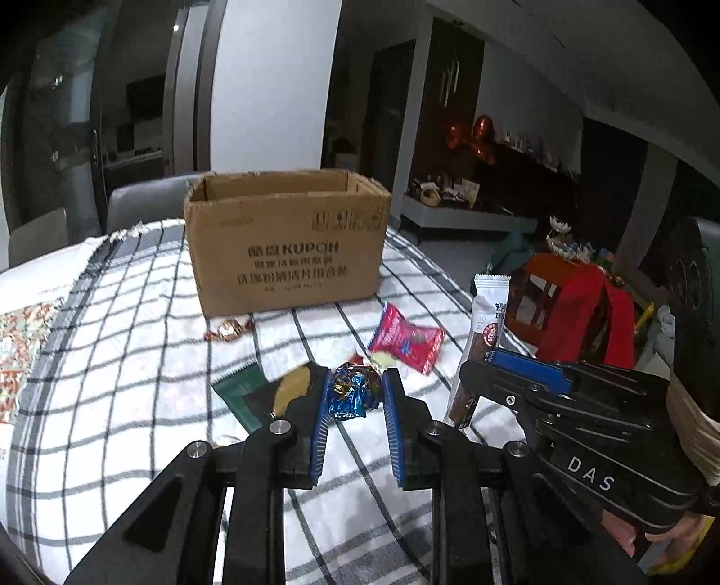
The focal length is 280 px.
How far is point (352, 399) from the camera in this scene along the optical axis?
0.110 m

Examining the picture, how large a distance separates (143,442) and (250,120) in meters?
1.411

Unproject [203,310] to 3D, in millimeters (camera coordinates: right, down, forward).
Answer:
(-188, 5, 302)

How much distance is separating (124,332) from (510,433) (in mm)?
475

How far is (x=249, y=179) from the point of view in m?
0.352

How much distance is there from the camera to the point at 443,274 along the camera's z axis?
18.55 inches

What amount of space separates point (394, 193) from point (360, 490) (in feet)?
9.442

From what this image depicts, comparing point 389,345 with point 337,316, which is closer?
point 389,345

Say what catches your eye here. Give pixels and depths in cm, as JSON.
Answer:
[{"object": "gold-and-brown twisted sweet", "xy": [230, 331], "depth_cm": 28.9}, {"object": "candy", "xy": [348, 391], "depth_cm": 11.1}, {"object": "open brown corrugated box", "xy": [287, 243], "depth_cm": 29.0}, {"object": "glossy pink pouch", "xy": [405, 336], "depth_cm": 29.0}]

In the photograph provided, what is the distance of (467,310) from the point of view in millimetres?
398

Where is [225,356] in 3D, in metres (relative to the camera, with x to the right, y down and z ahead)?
(-0.142, 0.055, 0.273)

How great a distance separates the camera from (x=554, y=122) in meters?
2.429

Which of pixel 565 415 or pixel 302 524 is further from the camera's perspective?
pixel 302 524

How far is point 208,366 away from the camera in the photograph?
0.258m

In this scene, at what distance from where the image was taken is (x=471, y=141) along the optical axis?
85.68 inches

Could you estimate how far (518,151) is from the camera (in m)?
2.421

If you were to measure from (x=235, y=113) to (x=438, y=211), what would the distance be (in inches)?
71.69
